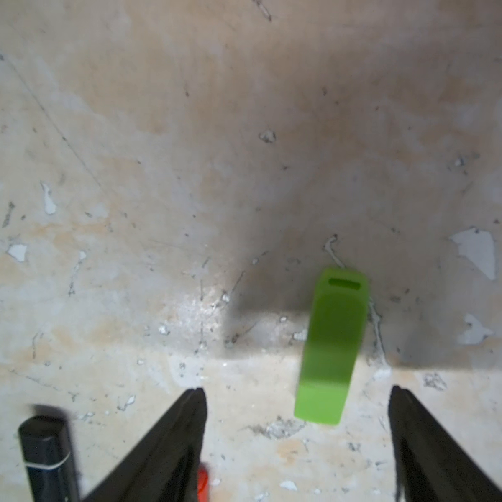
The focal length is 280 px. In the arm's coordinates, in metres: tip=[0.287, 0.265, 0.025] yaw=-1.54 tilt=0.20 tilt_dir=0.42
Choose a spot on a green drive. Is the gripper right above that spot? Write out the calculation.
Green drive: pixel (332, 343)
Where the gripper would land: (288, 372)
Gap right in the picture ≈ 0.016 m
Gap up in the picture ≈ 0.021 m
Picture right, in the arm's axes = (cos(yaw), sin(yaw)) = (cos(-1.54), sin(-1.54)) = (0.031, -1.000)
Picture up, in the arm's axes = (-sin(yaw), cos(yaw)) = (1.000, 0.031)
Move = gap right × picture right + gap up × picture up = 0.016 × (0.031, -1.000) + 0.021 × (1.000, 0.031) = (0.021, -0.015) m
Target = tip + move = (0.287, 0.265) + (0.021, -0.015) = (0.308, 0.250) m
Length of the move = √(0.021² + (-0.015)²) = 0.026 m
Lined up (within 0.02 m)? 0.026 ≥ 0.02, so no
